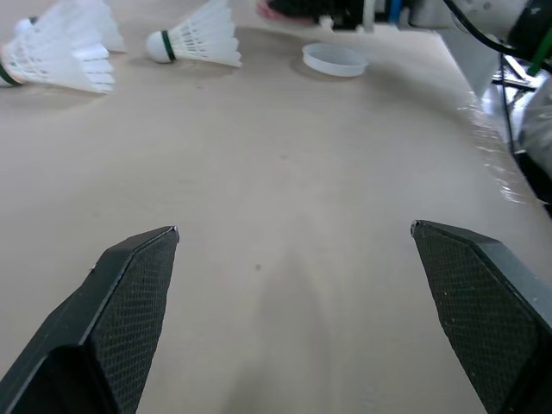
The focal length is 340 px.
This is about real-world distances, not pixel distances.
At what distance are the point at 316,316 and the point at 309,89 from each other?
0.720 feet

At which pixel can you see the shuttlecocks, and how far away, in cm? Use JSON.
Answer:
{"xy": [198, 41], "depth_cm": 29.5}

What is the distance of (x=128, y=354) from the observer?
0.067 m

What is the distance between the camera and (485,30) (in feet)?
1.037

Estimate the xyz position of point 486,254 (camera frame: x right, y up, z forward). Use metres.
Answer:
(0.044, -0.010, 0.071)

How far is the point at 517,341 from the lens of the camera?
0.060 meters

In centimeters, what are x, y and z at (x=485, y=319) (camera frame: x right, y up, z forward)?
(4.3, -2.3, 6.9)

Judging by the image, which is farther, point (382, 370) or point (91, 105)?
point (91, 105)

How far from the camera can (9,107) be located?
0.725 ft

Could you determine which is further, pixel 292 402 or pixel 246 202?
pixel 246 202

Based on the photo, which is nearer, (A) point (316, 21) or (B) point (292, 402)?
(B) point (292, 402)

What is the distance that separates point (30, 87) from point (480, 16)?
38.3 centimetres

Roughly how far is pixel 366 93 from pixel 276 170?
0.507 ft

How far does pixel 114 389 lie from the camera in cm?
6.2

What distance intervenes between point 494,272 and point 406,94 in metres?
0.288

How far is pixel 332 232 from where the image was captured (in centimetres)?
16.9

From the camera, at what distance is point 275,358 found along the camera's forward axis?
0.393ft

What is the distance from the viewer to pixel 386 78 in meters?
0.342
